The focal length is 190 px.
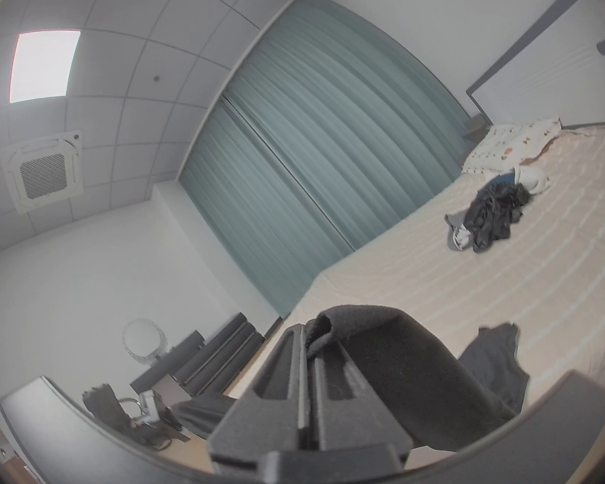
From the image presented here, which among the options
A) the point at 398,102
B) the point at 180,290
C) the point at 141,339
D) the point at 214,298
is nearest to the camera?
the point at 398,102

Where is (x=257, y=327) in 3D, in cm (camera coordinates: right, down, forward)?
(-64.7, 124.2, 263.9)

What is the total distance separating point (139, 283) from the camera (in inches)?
81.64

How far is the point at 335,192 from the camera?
1.904 m

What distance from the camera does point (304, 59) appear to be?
1464mm

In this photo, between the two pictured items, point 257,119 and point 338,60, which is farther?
point 257,119

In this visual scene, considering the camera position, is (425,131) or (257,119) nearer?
(425,131)

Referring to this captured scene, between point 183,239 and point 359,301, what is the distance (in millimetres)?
2670

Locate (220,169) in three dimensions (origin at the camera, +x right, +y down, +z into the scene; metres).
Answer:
(-1.141, -0.995, 2.403)

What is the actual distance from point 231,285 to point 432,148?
2954 mm

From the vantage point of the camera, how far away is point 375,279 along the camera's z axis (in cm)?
96.0

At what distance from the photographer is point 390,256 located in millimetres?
1051

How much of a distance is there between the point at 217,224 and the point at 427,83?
123.86 inches

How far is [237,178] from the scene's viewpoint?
2342 millimetres

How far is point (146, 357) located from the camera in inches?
66.85

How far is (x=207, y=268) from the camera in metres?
2.569

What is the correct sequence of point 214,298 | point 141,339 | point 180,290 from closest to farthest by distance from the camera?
point 141,339 < point 180,290 < point 214,298

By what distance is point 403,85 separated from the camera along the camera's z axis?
49.67 inches

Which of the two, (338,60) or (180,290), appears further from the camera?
(180,290)

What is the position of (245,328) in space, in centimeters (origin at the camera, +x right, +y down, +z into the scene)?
(-78.4, 120.1, 248.8)

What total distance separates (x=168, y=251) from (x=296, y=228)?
6.726 ft

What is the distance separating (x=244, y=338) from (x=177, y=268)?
4.667ft

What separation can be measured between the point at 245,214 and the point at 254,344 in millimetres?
1774
